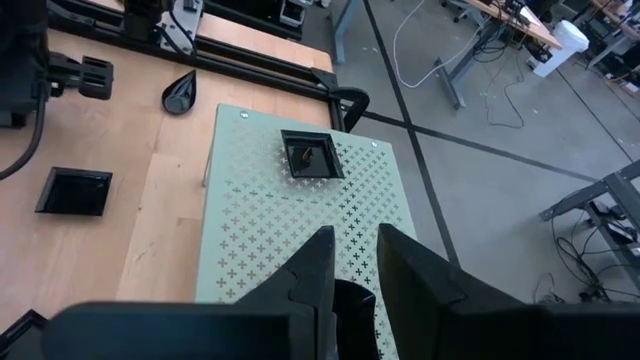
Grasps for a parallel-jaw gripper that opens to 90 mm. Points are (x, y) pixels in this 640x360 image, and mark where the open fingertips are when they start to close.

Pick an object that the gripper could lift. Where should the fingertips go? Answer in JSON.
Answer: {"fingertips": [[34, 191], [118, 198]]}

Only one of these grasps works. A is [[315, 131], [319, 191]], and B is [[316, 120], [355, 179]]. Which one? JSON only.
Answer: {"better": "A", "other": "slips"}

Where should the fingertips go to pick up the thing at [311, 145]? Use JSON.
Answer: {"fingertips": [[288, 127], [332, 189]]}

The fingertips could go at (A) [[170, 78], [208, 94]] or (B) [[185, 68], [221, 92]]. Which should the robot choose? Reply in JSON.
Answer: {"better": "A", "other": "slips"}

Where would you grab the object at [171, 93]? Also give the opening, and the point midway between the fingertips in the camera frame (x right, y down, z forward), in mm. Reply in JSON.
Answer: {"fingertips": [[156, 93], [200, 100]], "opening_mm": 68, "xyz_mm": [-233, -140, 530]}

